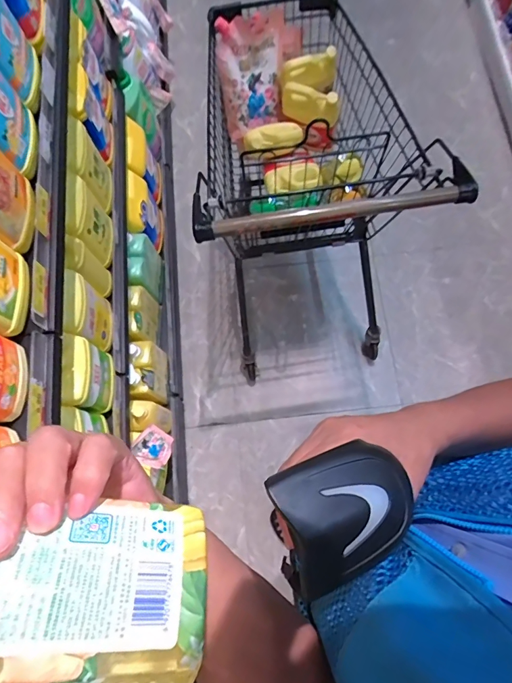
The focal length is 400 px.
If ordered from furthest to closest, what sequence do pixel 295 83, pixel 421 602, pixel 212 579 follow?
pixel 295 83 → pixel 212 579 → pixel 421 602

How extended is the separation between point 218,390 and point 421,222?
36.49 inches

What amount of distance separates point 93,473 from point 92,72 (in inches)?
47.51

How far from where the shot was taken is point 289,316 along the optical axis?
1486 mm

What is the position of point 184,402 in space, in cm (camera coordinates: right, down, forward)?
(-24.7, 21.8, 140.0)

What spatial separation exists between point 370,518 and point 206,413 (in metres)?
1.183

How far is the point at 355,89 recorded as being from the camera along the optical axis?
0.991 meters

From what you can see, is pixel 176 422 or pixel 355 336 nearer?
pixel 176 422

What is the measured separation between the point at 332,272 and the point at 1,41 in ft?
3.494

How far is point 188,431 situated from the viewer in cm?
134.7

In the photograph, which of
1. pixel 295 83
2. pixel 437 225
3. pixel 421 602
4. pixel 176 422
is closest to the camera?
pixel 421 602

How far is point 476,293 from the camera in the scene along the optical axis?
1.402 m

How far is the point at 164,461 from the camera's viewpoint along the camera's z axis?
1.051 metres

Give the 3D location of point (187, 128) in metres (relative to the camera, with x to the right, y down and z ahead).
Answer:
(-0.273, -0.855, 1.717)

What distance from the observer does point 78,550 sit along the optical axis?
19.8 centimetres

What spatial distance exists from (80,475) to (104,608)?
67mm

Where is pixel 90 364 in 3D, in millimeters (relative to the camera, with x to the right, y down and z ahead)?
(-347, 54, 861)

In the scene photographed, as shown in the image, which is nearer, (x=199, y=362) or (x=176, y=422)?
(x=176, y=422)

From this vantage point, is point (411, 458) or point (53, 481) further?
point (411, 458)

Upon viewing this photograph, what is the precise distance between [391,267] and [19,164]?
1150 mm

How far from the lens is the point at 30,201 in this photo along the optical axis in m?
0.735

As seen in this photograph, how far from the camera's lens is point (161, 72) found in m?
1.598

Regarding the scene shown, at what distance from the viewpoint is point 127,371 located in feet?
3.358
